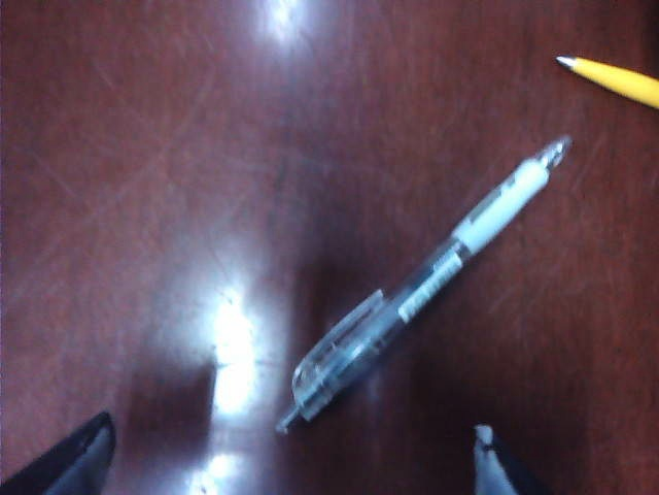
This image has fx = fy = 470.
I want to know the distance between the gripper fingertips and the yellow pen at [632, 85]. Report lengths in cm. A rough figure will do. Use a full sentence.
Right now, the yellow pen at [632, 85] is 18 centimetres from the gripper tips.
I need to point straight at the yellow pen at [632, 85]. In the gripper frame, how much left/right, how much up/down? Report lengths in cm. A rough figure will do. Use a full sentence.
To center the yellow pen at [632, 85] on the tool axis, the gripper moves 12 centimetres right and 5 centimetres up.
